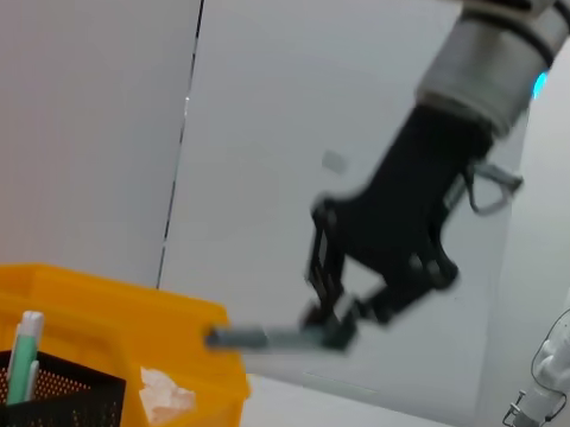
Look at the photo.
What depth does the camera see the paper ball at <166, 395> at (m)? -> 0.501 metres
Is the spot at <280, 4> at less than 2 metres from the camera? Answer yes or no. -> yes
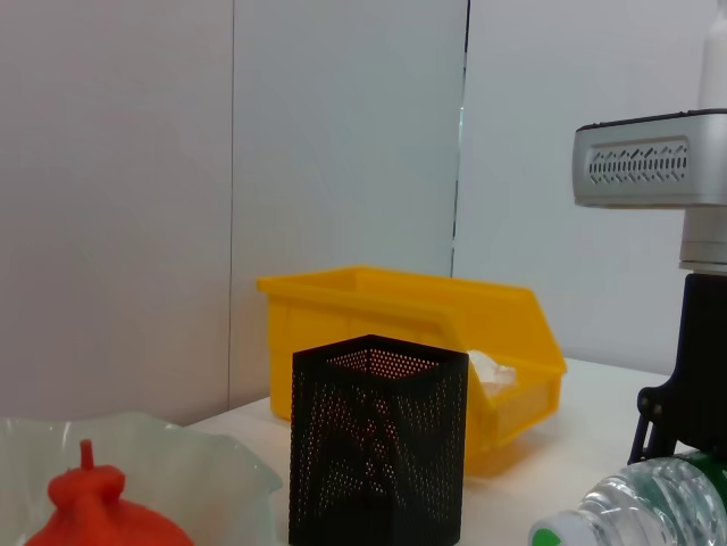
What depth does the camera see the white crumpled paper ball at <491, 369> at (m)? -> 0.534 metres
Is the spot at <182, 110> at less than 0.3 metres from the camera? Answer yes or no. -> no
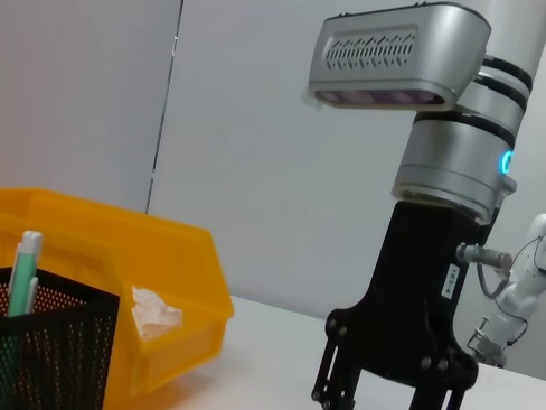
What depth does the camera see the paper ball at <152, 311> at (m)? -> 0.509 metres
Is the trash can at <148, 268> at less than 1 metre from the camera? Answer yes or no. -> yes
